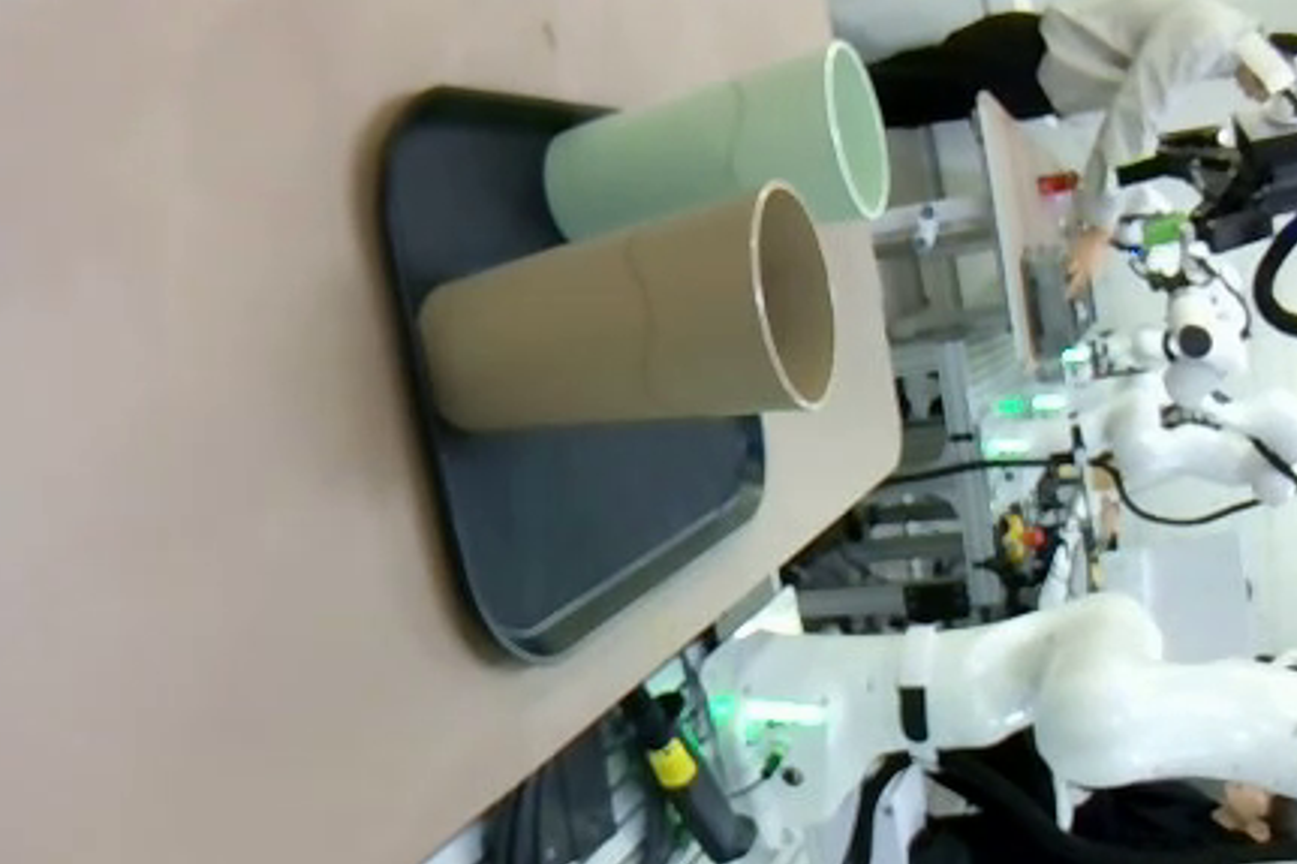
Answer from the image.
Operator: Jaw opening for the tan cup located at [690, 317]?
A) 7.0 centimetres
B) 15.1 centimetres
C) 3.3 centimetres
D) 32.4 centimetres
Robot: A)
